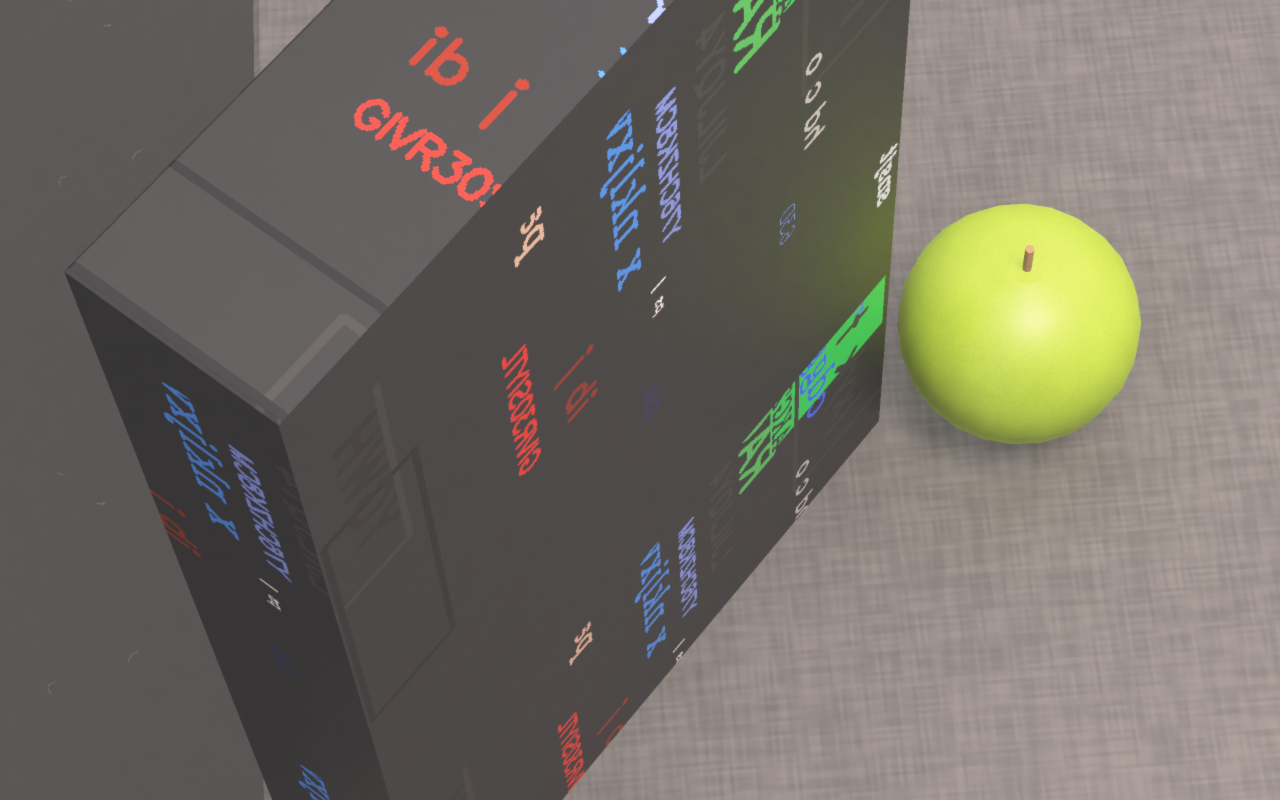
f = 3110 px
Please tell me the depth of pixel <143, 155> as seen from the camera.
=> around 1.754 metres
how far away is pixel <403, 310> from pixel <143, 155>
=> around 1.223 metres
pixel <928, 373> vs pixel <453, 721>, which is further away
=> pixel <928, 373>
